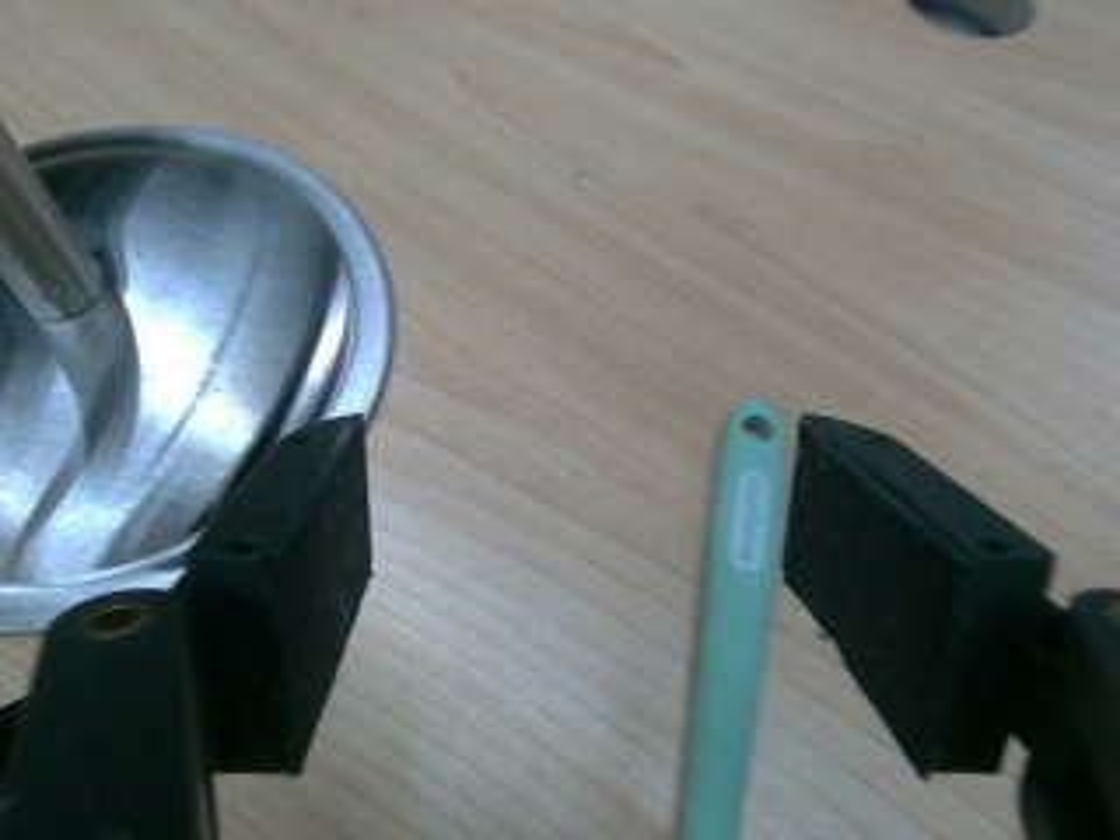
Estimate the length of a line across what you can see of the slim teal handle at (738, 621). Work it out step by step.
Actual span ~ 1.5 cm
Edge pixels: (699, 616), (769, 625)
Apparent span = sqrt((769 - 699)**2 + (625 - 616)**2) = 71 px
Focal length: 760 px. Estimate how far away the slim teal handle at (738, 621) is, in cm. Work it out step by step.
Depth = focal length * actual span / apparent span = 760 * 1.5 / 71 = 16.1 cm
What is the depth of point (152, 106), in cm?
23.3
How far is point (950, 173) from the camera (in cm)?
23.3
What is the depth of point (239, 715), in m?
0.072
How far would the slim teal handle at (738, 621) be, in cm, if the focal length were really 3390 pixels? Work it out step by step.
Depth = focal length * actual span / apparent span = 3390 * 1.5 / 71 = 71.6 cm
